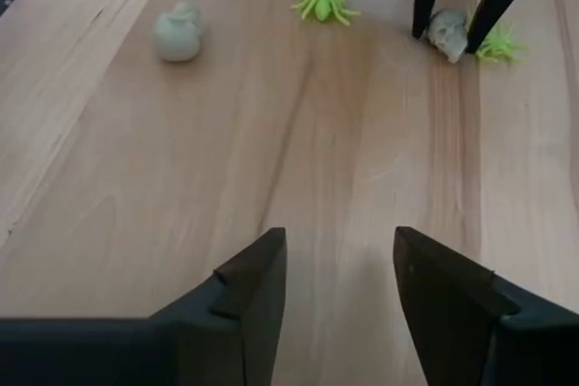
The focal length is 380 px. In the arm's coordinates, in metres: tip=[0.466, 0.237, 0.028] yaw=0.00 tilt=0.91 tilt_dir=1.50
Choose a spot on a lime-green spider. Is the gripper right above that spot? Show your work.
Lime-green spider: pixel (500, 48)
Going straight down, the gripper lands at: (328, 259)
Offset right in the picture ≈ 0.079 m
Offset up in the picture ≈ 0.097 m
Picture right, in the arm's axes = (cos(yaw), sin(yaw)) = (cos(0.00), sin(0.00)) = (1.000, 0.000)
Picture up, in the arm's axes = (-sin(yaw), cos(yaw)) = (0.000, 1.000)
Move = offset right × picture right + offset up × picture up = 0.079 × (1.000, 0.000) + 0.097 × (0.000, 1.000) = (0.079, 0.097) m
Goal = tip + move = (0.466, 0.237) + (0.079, 0.097) = (0.545, 0.334) m
Distance to move = √(0.079² + 0.097²) = 0.125 m
Lined up (within 0.02 m)? 0.125 ≥ 0.02, so no
